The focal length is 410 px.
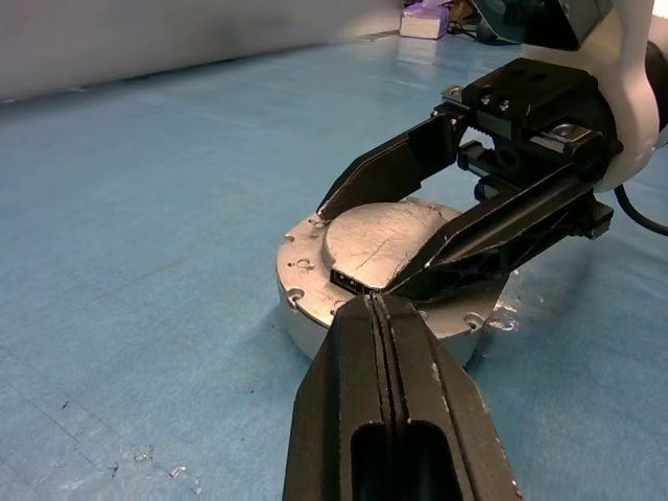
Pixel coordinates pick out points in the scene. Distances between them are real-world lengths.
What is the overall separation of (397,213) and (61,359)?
0.469ft

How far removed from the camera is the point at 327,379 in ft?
0.233

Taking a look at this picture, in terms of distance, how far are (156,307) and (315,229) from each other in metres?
0.080

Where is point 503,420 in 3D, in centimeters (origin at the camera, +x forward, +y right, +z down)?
(14.1, 5.8, 5.8)

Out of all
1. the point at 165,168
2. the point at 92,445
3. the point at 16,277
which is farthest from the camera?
the point at 165,168

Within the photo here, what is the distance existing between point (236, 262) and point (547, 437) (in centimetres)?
15.6

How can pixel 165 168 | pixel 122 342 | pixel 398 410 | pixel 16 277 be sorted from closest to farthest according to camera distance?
pixel 398 410, pixel 122 342, pixel 16 277, pixel 165 168

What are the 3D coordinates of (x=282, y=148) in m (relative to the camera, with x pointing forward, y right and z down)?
(0.352, -0.045, -0.090)

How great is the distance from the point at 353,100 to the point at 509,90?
0.364m

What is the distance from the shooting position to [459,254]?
12.5 cm

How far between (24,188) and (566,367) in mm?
337

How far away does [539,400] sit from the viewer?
148 millimetres

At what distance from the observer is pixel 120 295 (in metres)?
0.189

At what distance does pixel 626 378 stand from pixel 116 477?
184 millimetres

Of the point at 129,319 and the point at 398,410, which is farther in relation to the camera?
the point at 129,319

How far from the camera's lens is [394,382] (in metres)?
0.068

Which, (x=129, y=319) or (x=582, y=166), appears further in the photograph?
(x=129, y=319)

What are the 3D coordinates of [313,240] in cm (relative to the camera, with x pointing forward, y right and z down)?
(16.8, -0.9, -0.5)

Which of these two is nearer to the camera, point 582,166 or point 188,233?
point 582,166

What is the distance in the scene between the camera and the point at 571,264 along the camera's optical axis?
0.729 feet

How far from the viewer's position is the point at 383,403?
6.4cm

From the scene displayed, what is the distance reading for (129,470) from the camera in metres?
0.121

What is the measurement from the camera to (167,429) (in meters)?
0.134
